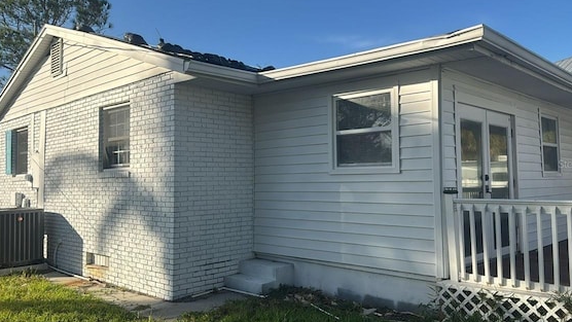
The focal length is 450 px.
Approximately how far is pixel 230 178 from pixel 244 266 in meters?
1.28

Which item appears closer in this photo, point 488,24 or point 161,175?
point 488,24

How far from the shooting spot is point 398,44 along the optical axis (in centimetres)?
465

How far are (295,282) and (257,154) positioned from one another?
192cm

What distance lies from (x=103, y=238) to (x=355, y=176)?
4.07m

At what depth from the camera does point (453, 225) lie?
477 centimetres

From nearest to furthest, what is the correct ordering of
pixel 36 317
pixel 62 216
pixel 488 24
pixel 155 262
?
pixel 488 24, pixel 36 317, pixel 155 262, pixel 62 216

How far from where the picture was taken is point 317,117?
593 centimetres

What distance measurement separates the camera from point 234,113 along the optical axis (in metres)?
6.46

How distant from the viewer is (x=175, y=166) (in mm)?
5728

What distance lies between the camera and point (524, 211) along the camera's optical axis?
14.5 ft

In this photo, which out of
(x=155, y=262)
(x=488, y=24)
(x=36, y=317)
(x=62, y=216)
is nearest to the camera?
(x=488, y=24)

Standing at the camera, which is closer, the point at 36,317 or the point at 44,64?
the point at 36,317

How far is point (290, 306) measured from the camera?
17.0ft

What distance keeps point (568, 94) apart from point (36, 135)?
30.9 feet

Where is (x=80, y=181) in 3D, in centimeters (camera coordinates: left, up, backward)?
(345, -35, -744)

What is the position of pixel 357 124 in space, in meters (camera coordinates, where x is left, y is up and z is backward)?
(-0.90, 0.45, -5.63)

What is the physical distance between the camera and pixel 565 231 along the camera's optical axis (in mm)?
8126

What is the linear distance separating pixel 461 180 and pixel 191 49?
4087mm

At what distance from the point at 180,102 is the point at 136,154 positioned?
1104mm

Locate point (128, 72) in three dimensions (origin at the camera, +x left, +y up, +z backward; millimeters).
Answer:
(2319, 1298, -6532)

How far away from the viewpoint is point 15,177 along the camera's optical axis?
9.52m

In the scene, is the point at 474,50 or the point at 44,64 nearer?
the point at 474,50
